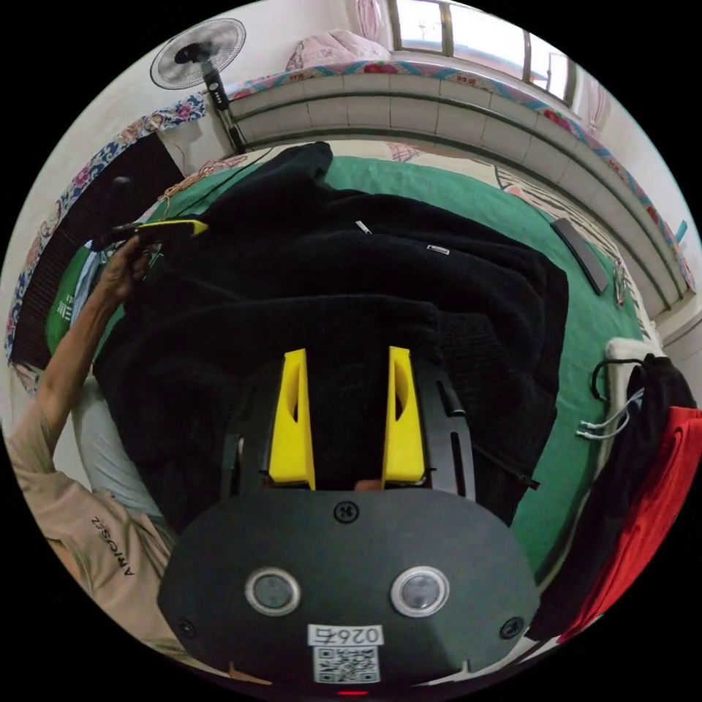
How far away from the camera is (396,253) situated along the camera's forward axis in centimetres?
20.0

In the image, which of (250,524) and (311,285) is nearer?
(250,524)

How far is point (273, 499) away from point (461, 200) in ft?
1.579

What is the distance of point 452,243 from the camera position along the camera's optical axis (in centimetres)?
22.3

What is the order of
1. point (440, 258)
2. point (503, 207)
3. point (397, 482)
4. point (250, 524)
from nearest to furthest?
point (250, 524)
point (397, 482)
point (440, 258)
point (503, 207)

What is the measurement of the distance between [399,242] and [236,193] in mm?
286

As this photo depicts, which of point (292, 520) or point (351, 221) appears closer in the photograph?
point (292, 520)

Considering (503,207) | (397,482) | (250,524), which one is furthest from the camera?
(503,207)

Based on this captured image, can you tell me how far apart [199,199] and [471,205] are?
2.552 ft

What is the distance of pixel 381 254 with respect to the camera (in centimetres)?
20.4

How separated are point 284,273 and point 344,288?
0.072 m

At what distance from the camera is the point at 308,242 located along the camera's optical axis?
9.07 inches

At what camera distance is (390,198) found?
0.254 metres

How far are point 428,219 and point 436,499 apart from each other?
1.035 feet

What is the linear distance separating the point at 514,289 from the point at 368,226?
202mm

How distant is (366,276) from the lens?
0.207m

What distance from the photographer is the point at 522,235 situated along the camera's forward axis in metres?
0.262

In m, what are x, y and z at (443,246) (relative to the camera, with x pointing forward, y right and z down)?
(0.223, 0.113, -0.138)

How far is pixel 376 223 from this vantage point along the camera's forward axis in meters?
0.251

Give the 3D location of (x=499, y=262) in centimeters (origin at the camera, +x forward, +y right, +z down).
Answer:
(20.7, 18.6, -12.0)

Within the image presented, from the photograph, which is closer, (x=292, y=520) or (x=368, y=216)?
(x=292, y=520)

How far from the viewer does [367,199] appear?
255 mm

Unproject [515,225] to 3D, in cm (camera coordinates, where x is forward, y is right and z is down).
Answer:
(27.1, 31.0, -24.9)
